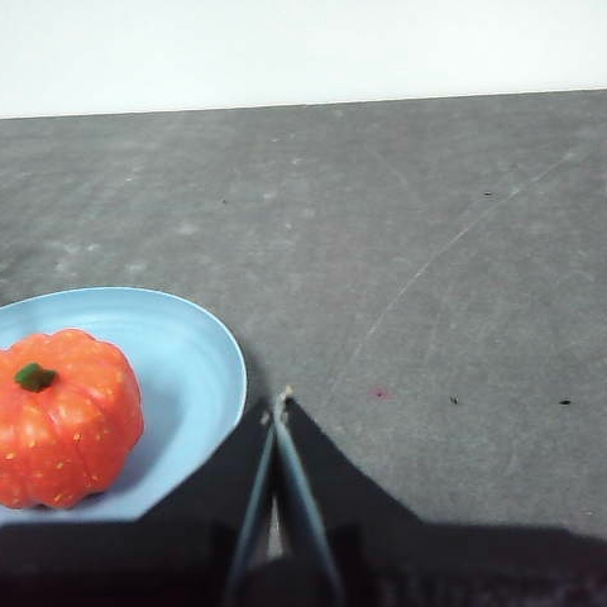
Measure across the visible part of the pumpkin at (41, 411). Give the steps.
Physical size ≈ 7.7 cm
Opposite edges: (16, 342), (76, 502)
Apparent size = sqrt((76 - 16)^2 + (502 - 342)^2) = 171 px
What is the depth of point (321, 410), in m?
0.291
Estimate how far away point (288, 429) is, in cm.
11.0
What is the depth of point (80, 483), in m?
0.237
